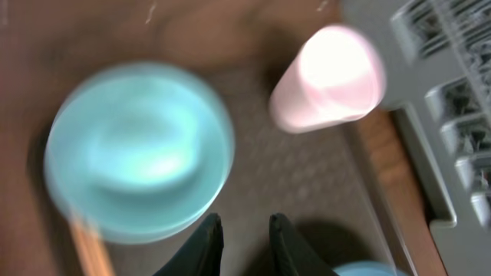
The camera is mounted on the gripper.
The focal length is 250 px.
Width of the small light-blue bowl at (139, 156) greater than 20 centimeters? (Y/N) N.
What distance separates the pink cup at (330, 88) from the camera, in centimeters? Around 23.7 centimeters.
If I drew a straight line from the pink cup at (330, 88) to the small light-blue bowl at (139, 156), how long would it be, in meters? Around 0.185 meters.
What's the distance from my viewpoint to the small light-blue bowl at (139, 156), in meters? Around 0.216 meters.
